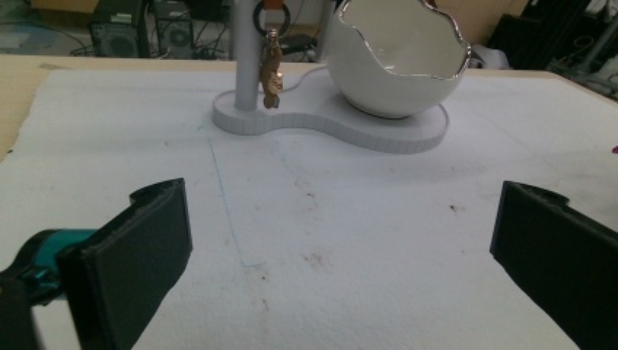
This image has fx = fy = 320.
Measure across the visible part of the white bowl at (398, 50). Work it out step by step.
Actual size ≈ 12.7 cm
Edge pixels: (327, 59), (468, 59)
Size in pixels = 468 − 327 = 141 px
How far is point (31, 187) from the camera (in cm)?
19.5
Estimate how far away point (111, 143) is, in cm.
23.8
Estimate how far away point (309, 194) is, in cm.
23.3
